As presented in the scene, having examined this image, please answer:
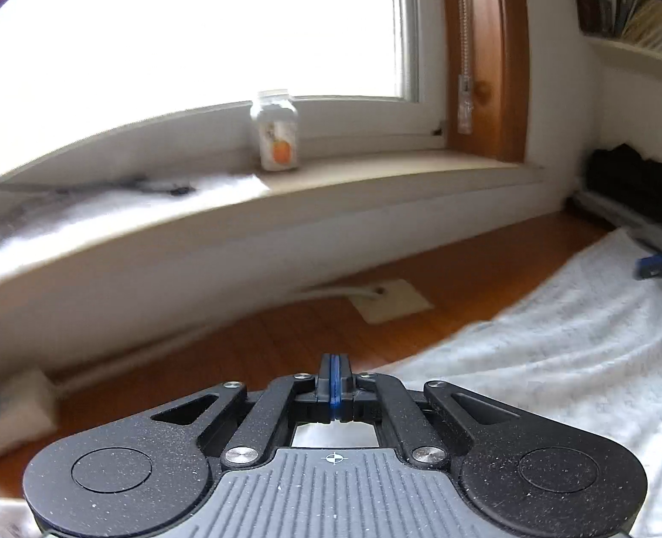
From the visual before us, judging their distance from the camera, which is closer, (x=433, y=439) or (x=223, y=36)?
(x=433, y=439)

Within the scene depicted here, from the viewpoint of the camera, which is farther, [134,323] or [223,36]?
[223,36]

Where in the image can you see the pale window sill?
(371, 171)

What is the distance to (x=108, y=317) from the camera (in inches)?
8.76

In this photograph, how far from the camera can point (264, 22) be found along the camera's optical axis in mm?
297

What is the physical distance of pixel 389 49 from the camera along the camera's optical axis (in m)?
0.390

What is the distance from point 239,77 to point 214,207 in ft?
0.705

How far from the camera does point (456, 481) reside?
0.048 metres

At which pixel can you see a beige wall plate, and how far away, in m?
(390, 300), 0.299 m

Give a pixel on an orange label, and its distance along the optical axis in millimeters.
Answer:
(278,131), 284 millimeters

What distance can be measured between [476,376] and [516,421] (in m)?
0.147

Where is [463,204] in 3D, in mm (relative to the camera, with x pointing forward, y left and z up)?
(399, -177, 89)

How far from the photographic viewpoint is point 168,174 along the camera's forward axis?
0.290 metres

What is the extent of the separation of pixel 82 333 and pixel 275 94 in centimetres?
28.2

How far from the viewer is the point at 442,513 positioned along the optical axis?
1.49 inches

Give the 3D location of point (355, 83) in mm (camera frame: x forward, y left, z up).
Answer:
(390, -34, 258)

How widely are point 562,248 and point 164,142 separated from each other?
558 millimetres

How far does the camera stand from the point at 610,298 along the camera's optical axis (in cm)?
27.0

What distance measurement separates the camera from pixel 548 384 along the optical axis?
17.2 cm

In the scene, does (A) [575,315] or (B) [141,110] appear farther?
(B) [141,110]
